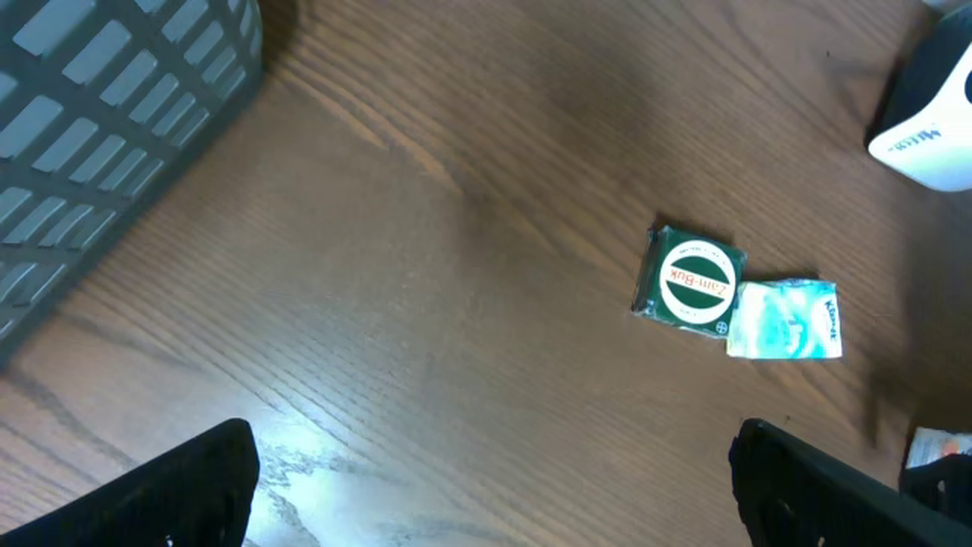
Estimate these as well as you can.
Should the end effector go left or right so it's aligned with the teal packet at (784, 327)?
right
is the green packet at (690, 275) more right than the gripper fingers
Yep
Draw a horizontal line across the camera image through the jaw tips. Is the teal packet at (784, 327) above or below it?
Above
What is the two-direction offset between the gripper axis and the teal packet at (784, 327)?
Right by 20.0 cm, down by 10.6 cm
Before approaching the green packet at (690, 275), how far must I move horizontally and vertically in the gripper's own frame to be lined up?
Right by 13.5 cm, down by 7.4 cm
